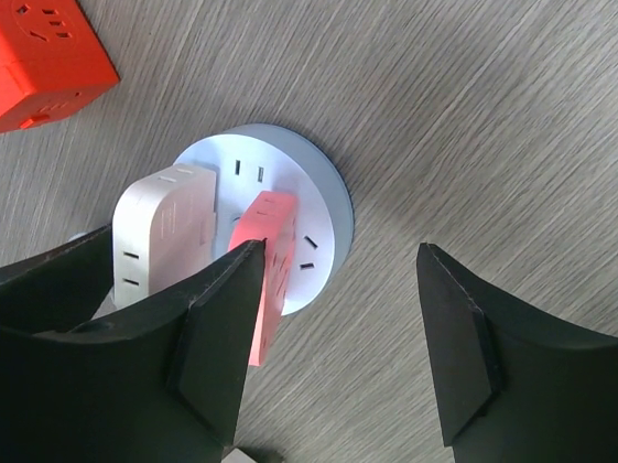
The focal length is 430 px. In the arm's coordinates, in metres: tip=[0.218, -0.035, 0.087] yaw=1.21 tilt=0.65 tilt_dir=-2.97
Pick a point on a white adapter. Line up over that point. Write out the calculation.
White adapter: at (164, 212)
Spot straight below the gripper: (396, 189)
Offset right in the image: about -0.072 m
Offset up in the image: about 0.005 m (as if seen from straight overhead; perspective puts the point's pixel below the landing spot)
Image right, in the arm's axes = (cos(yaw), sin(yaw)) = (cos(1.21), sin(1.21)) = (0.353, 0.936)
Image up, in the arm's axes = (-sin(yaw), cos(yaw)) = (-0.936, 0.353)
Move = offset right * image right + offset up * image up = -0.072 * (0.353, 0.936) + 0.005 * (-0.936, 0.353) = (-0.030, -0.066) m
Goal = tip + move = (0.218, -0.035) + (-0.030, -0.066) = (0.188, -0.101) m
Distance to move = sqrt((-0.030)^2 + (-0.066)^2) = 0.072 m
Lined up before the move (within 0.02 m)? 0.072 >= 0.02, so no
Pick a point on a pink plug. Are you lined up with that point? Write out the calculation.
Pink plug: at (268, 219)
Spot straight below the gripper: (396, 189)
Offset right in the image: about -0.033 m
Offset up in the image: about 0.003 m
Image right, in the arm's axes = (cos(yaw), sin(yaw)) = (cos(1.21), sin(1.21)) = (0.353, 0.936)
Image up, in the arm's axes = (-sin(yaw), cos(yaw)) = (-0.936, 0.353)
Move = offset right * image right + offset up * image up = -0.033 * (0.353, 0.936) + 0.003 * (-0.936, 0.353) = (-0.014, -0.030) m
Goal = tip + move = (0.218, -0.035) + (-0.014, -0.030) = (0.204, -0.065) m
Distance to move = sqrt((-0.014)^2 + (-0.030)^2) = 0.033 m
Lined up (within 0.02 m)? 0.033 >= 0.02, so no
